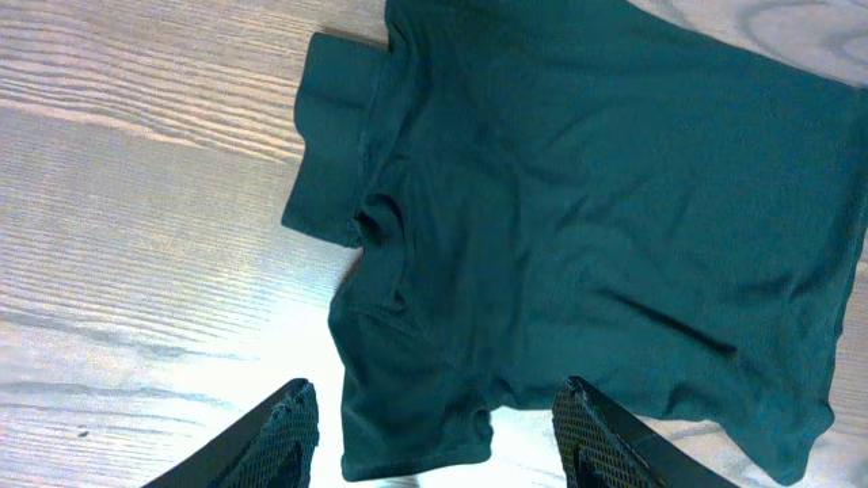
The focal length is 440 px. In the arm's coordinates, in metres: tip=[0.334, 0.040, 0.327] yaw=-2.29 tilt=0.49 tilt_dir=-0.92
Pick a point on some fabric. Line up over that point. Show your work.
Fabric: at (586, 174)
Spot straight below the gripper: (398, 286)
Error right in the picture ≈ 0.188 m
Error up in the picture ≈ 0.114 m
Picture right, in the arm's axes = (cos(yaw), sin(yaw)) = (cos(-2.29), sin(-2.29)) = (-0.659, -0.752)
Picture up, in the arm's axes = (-sin(yaw), cos(yaw)) = (0.752, -0.659)
Move = error right × picture right + error up × picture up = 0.188 × (-0.659, -0.752) + 0.114 × (0.752, -0.659) = (-0.038, -0.217) m
Target = tip + move = (0.334, 0.040) + (-0.038, -0.217) = (0.296, -0.177) m
Length of the move = √((-0.038)² + (-0.217)²) = 0.220 m
Lined up to begin with (within 0.02 m)? 0.220 ≥ 0.02, so no
